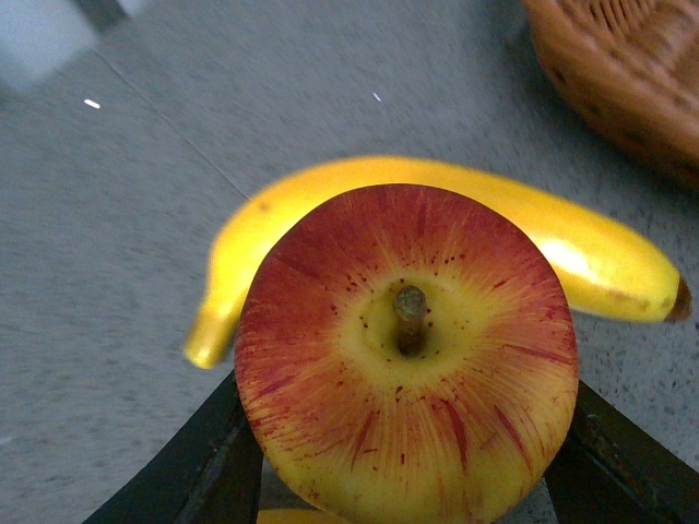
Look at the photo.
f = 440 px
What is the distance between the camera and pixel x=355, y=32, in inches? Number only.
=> 10.3
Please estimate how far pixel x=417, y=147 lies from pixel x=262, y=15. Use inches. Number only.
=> 6.0
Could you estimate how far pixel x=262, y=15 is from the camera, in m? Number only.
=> 0.282
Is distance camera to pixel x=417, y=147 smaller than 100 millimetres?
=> no
